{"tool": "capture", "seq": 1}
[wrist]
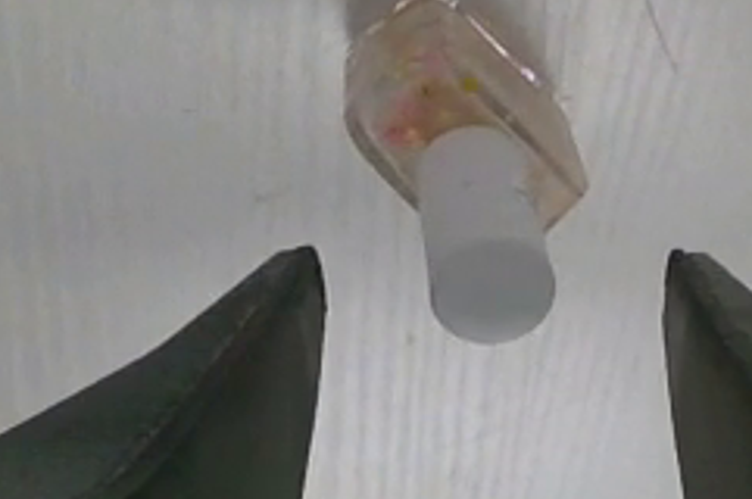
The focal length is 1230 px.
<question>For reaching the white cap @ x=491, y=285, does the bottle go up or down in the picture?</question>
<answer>Down</answer>
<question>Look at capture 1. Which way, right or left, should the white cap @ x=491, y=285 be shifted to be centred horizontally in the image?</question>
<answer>Left</answer>
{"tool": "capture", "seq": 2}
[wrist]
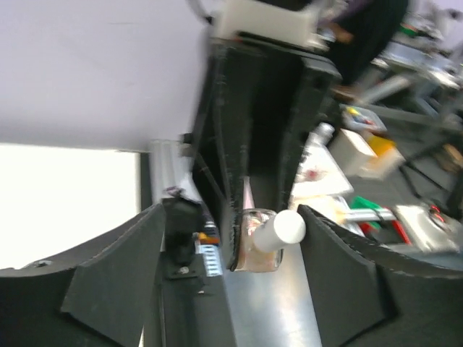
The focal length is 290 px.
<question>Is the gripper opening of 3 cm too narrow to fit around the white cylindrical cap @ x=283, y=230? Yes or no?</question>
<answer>No</answer>
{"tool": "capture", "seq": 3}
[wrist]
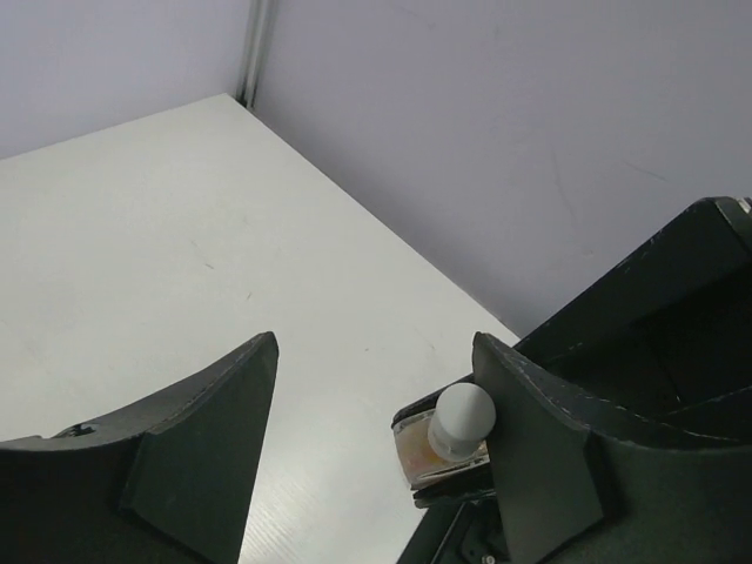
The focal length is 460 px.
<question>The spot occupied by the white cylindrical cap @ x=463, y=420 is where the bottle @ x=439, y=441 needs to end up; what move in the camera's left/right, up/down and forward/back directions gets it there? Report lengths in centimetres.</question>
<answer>Right by 0.6 cm, up by 0.8 cm, back by 0.7 cm</answer>
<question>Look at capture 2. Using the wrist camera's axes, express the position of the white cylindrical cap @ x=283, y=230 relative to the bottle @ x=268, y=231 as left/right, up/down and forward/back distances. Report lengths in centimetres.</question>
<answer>Right by 0.6 cm, up by 0.2 cm, back by 1.0 cm</answer>
